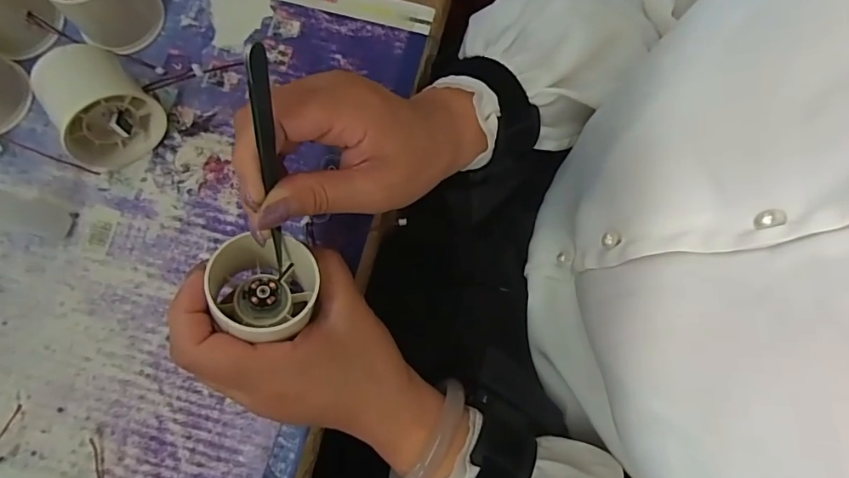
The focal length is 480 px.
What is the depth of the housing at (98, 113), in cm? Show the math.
Edge pixels: (45, 54), (141, 158)
Physical size parallel to the image plane ≈ 8.7 cm
Apparent size = √((141 - 45)² + (158 - 54)²) = 142 px
Depth = focal length · physical size / apparent size = 480 · 8.7 / 142 = 29.4 cm
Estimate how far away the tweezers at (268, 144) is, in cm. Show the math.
Edge pixels: (249, 55), (282, 270)
Physical size parallel to the image plane ≈ 9.5 cm
Apparent size = √((282 - 249)² + (270 - 55)²) = 218 px
Depth = focal length · physical size / apparent size = 480 · 9.5 / 218 = 20.9 cm
